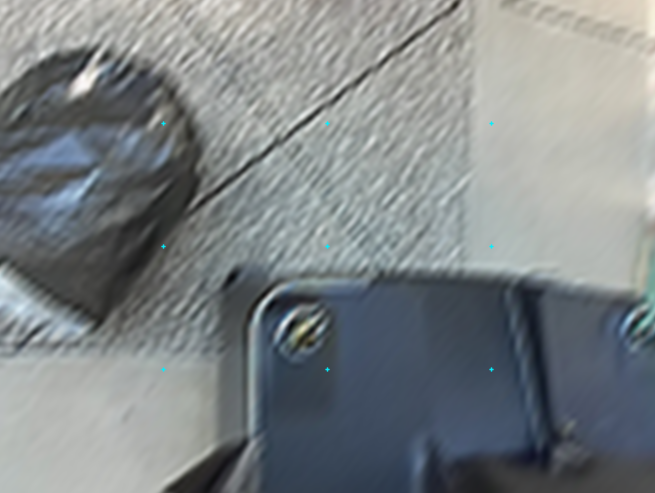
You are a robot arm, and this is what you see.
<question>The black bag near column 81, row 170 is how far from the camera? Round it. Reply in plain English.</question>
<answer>It's roughly 59cm from the lens.</answer>
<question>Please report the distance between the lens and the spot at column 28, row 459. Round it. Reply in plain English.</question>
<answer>73cm from the camera.</answer>
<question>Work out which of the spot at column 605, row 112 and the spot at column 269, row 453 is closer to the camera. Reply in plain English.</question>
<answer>the spot at column 269, row 453</answer>
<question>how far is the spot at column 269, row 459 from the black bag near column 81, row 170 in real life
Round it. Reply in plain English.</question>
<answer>roughly 42cm</answer>
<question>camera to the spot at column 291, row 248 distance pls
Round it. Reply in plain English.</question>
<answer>Roughly 87cm from the viewpoint.</answer>
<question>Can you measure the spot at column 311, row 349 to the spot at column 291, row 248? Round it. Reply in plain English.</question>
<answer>Best guess: 33cm.</answer>
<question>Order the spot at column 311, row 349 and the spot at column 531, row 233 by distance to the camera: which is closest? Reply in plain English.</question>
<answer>Closer: the spot at column 311, row 349</answer>
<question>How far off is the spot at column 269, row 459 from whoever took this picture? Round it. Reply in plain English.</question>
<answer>Depth: 54cm.</answer>
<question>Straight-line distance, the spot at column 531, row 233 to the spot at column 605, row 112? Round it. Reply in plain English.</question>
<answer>41cm</answer>
